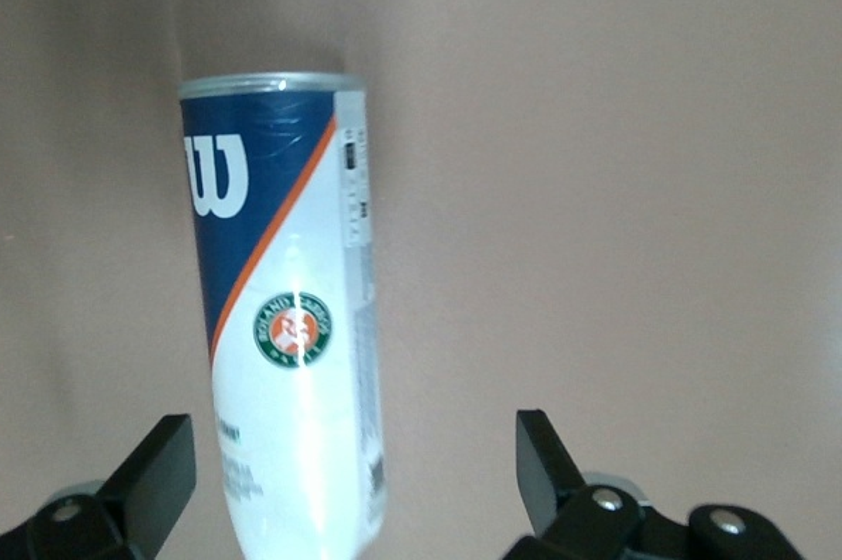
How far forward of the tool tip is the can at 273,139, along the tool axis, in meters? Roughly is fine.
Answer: 0.01 meters or so.
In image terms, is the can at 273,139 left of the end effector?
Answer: yes
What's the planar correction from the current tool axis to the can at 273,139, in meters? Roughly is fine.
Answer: It's 0.02 meters left and 0.08 meters up.
